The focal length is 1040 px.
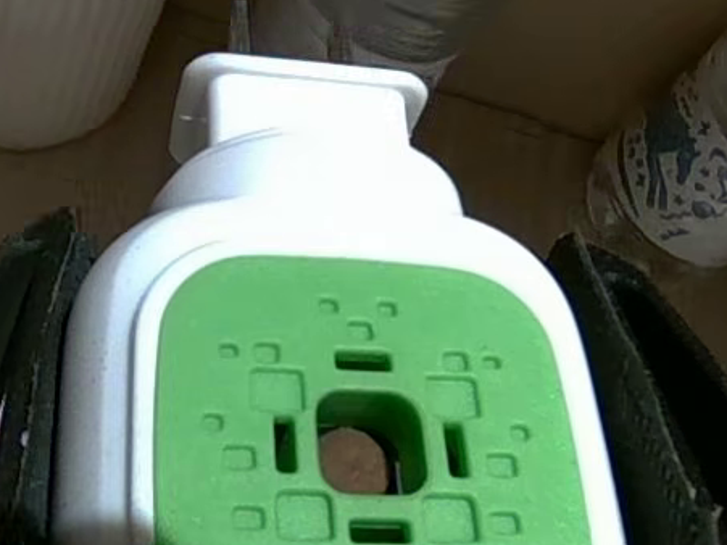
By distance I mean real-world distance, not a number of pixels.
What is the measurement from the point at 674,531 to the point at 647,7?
365mm

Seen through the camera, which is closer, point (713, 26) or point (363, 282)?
point (363, 282)

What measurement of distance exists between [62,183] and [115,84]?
40 millimetres

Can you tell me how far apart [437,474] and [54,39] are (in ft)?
0.903

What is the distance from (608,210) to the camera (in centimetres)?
44.9

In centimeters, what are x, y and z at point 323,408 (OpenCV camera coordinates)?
(-0.4, 1.1, 8.4)

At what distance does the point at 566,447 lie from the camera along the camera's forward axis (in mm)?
87

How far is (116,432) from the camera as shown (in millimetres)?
80

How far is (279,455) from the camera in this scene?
83 mm

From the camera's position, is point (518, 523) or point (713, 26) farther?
point (713, 26)

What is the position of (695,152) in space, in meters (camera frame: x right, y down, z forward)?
(0.122, -0.045, 0.407)

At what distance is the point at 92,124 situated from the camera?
37.3 cm

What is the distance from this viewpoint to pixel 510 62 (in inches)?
17.66

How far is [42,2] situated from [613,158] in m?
0.247

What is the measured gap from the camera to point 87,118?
1.197 ft

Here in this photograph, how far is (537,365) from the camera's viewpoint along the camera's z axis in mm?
90

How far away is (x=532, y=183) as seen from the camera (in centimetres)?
46.1

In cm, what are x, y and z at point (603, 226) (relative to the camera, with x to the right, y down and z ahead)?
(9.9, -1.9, 45.5)

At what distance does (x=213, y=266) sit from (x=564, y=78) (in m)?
0.388

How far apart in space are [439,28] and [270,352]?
281 mm
